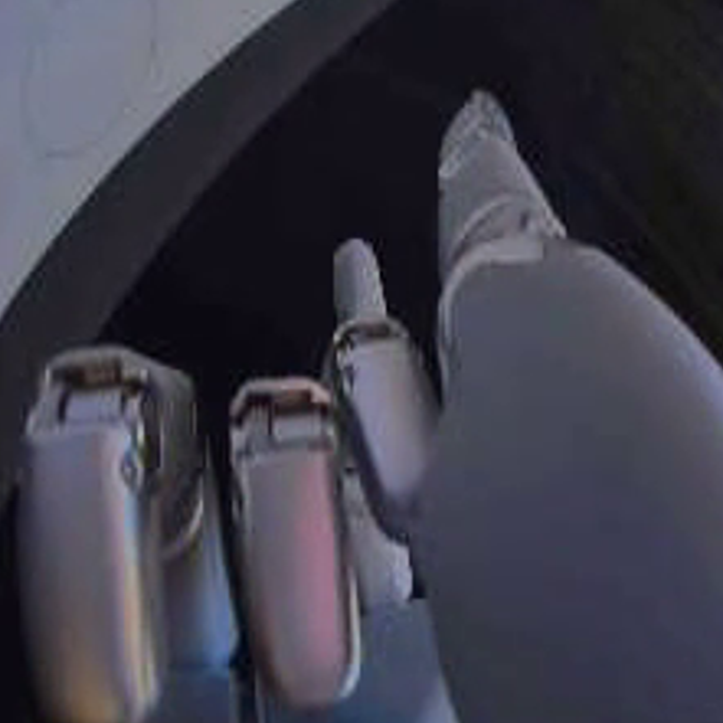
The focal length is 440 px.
Depth comparison between the surface at (629, 240) and the surface at (678, 132): which is farther?
Answer: the surface at (678, 132)
Given 70 cm, is the surface at (374, 4) nearer the camera than that? Return a boolean.
Answer: true
Who is nearer to the camera, the surface at (318, 37) or the surface at (633, 11)?
Answer: the surface at (318, 37)
Estimate depth: the surface at (89, 322).
Answer: 26.1 cm
If I'm looking through this camera, how far away is the surface at (646, 86)?
Answer: 95.6 cm
what's the real distance the surface at (89, 322) to the surface at (633, 11)
Answer: 157.4 cm
How far is the surface at (318, 37) located from the surface at (629, 240)?
Answer: 76.1 cm
